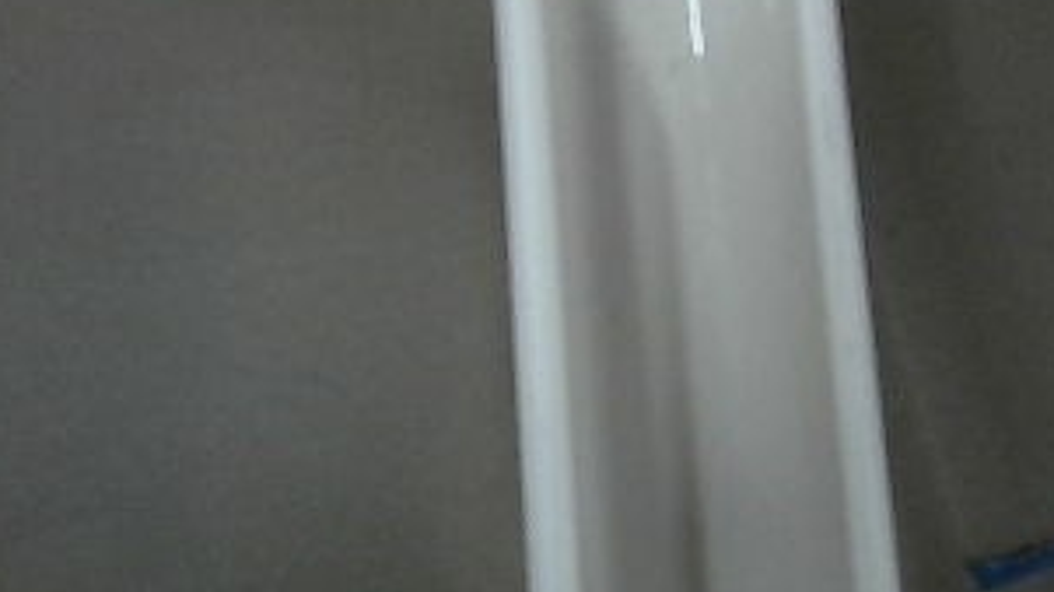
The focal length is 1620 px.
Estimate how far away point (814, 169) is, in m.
0.14
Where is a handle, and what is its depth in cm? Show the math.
Location: (709, 509)
Edges: (523, 444), (876, 418)
Size in pixels = sqrt((876 - 523)^2 + (444 - 418)^2) = 354 px
Real size: about 3.0 cm
Depth = focal length * real size / size in pixels = 1620 * 3.0 / 354 = 13.7 cm
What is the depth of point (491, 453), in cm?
20.9
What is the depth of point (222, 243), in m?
0.21
